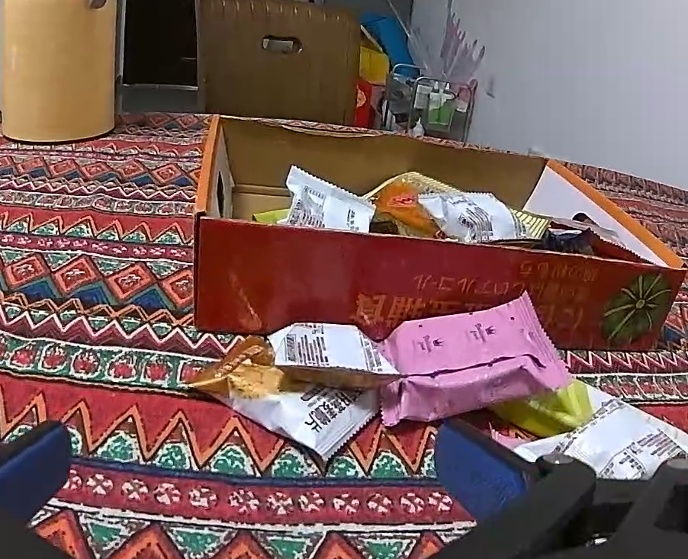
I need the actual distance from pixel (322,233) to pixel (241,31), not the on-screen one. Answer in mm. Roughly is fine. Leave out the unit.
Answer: 1042
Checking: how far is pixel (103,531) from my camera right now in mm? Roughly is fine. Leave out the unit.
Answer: 184
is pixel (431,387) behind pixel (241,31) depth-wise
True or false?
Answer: false
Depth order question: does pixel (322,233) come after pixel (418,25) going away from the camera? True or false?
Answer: false
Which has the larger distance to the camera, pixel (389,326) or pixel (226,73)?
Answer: pixel (226,73)
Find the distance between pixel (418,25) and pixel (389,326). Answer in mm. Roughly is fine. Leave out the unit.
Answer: 2888
